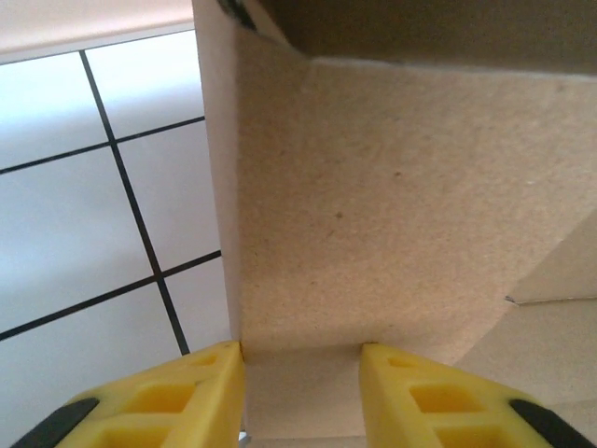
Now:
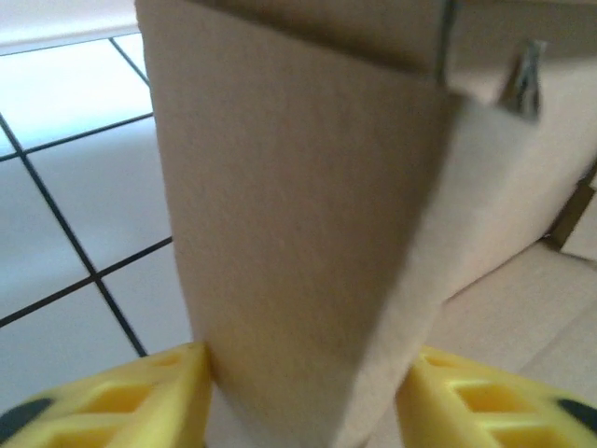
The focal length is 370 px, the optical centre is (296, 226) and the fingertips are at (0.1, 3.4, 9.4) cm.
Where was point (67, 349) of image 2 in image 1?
[123, 346]
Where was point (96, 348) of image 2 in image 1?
[148, 350]
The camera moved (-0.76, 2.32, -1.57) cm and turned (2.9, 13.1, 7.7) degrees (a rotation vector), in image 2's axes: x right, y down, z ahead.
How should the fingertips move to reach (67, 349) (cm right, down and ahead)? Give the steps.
Same point in image 1: (123, 346)
Lens distortion: small
Without the rotation = (123, 346) rotated by (-2.9, -13.1, -7.7) degrees = (24, 419)
Disparity in y = 419 - 349 = 70 px
Pixels from centre = 419 - 226 = 193 px
Depth = (focal length * move down - pixels from centre * move ahead) / disparity = (370 * 2.32 - 193 * (-1.57)) / 70 = (858.4 - (-303.01)) / 70 = 1161.41 / 70 = 16.6 cm
Right of the camera ~ -10.4 cm
Down from the camera ~ 5.6 cm
Offset = (right, down, depth) - fingertips = (-10.4, 5.6, 16.6) - (0.1, 3.4, 9.4) = (-10.5, 2.2, 7.2) cm
Between the fingers? no
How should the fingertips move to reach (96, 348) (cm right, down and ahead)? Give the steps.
Same point in image 1: (148, 350)
Lens distortion: small
Without the rotation = (148, 350) rotated by (-2.9, -13.1, -7.7) degrees = (57, 417)
Disparity in y = 417 - 348 = 69 px
Pixels from centre = 417 - 226 = 191 px
Depth = (focal length * move down - pixels from centre * move ahead) / disparity = (370 * 2.32 - 191 * (-1.57)) / 69 = (858.4 - (-299.87)) / 69 = 1158.27 / 69 = 16.8 cm
Right of the camera = (x - centre x) * depth / focal length = (96 - 296) * 16.8 / 370 = -9.1 cm
Down from the camera = (y - centre y) * depth / focal length = (348 - 226) * 16.8 / 370 = 5.5 cm
Offset = (right, down, depth) - fingertips = (-9.1, 5.5, 16.8) - (0.1, 3.4, 9.4) = (-9.2, 2.1, 7.4) cm
Between the fingers? no
